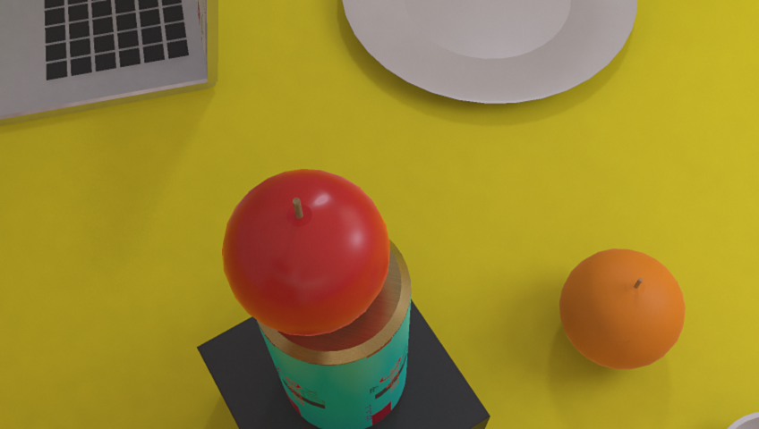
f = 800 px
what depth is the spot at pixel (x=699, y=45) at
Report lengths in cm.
~64.6 cm.
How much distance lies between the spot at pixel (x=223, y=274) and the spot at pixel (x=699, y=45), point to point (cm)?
~42.0 cm.
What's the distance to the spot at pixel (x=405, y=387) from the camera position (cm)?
~42.9 cm.
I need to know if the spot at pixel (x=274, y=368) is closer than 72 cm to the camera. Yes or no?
Yes.
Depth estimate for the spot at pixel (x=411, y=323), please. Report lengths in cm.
~44.6 cm.
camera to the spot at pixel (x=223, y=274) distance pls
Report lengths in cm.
~55.3 cm.
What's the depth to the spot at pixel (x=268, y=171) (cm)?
~59.3 cm.
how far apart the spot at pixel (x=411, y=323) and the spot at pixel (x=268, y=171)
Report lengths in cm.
~20.1 cm.
